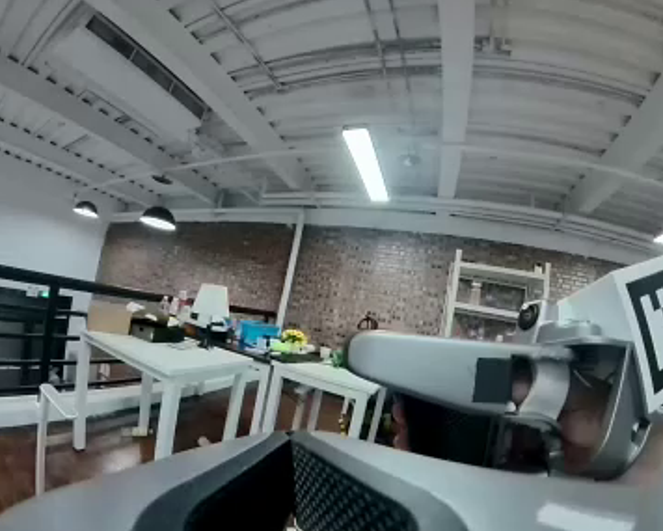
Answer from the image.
the spot at pixel (123, 60) camera range (meters) = 1.59
camera range to the spot at pixel (112, 110) (meters) = 2.62
the spot at pixel (498, 235) distance to camera (meters) = 3.45
the spot at pixel (252, 408) depth (from camera) (meters) = 2.48
the spot at pixel (531, 263) or the spot at pixel (263, 416) in front = spot at pixel (263, 416)
the spot at pixel (446, 207) z-depth (meters) = 3.43
distance from the spot at pixel (112, 110) to the spot at pixel (531, 263) (meters) = 5.45
